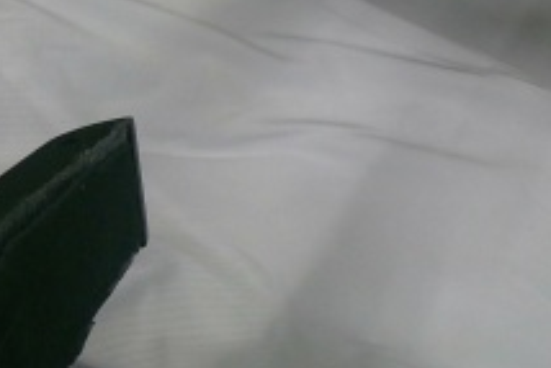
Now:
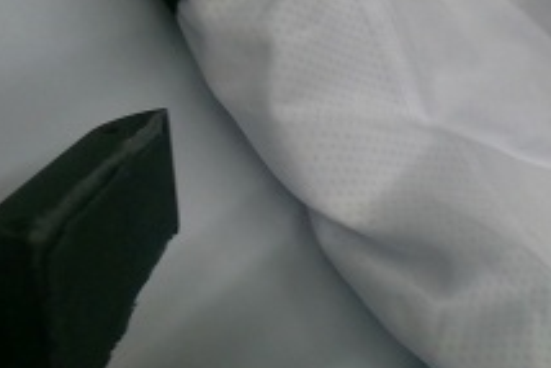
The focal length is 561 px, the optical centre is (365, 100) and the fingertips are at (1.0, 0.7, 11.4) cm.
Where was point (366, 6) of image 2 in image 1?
[4, 70]
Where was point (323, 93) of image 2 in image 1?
out of view
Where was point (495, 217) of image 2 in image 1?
[154, 213]
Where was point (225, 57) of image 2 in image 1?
out of view
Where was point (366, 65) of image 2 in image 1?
[12, 119]
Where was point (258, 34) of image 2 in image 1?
out of view
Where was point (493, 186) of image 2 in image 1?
[157, 188]
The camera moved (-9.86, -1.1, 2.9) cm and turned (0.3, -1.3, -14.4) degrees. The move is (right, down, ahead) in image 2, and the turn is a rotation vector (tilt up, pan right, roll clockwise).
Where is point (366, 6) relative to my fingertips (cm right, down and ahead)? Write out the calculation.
Same point in image 1: (4, 70)
Lens distortion: small
With the camera's turn undone = (4, 70) rotated by (-0.3, 1.3, 14.4) degrees = (40, -13)
Disparity in x = 40 - 366 = -326 px
Pixels from centre = 40 - 365 = -325 px
Depth = (focal length * move right - pixels from centre * move ahead) / disparity = (561 * (-9.86) - (-325) * 2.9) / (-326) = (-5531.46 - (-942.5)) / (-326) = -4588.96 / (-326) = 14.1 cm
Right of the camera = (x - centre x) * depth / focal length = (366 - 365) * 14.1 / 561 = 0.0 cm
Down from the camera = (y - centre y) * depth / focal length = (6 - 100) * 14.1 / 561 = -2.4 cm
Offset = (right, down, depth) - fingertips = (0.0, -2.4, 14.1) - (1.0, 0.7, 11.4) = (-1.0, -3.1, 2.7) cm
Between the fingers? no
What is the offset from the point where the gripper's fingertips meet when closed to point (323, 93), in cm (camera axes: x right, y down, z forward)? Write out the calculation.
Same point in image 1: out of view, so can't triangulate
Depth ≈ 13.8 cm
Right of the camera = (x - centre x) * depth / focal length = (323 - 365) * 13.8 / 561 = -1.0 cm
Down from the camera = (y - centre y) * depth / focal length = (93 - 100) * 13.8 / 561 = -0.2 cm
Offset = (right, down, depth) - fingertips = (-1.0, -0.2, 13.8) - (1.0, 0.7, 11.4) = (-2.0, -0.9, 2.4) cm
Between the fingers? no
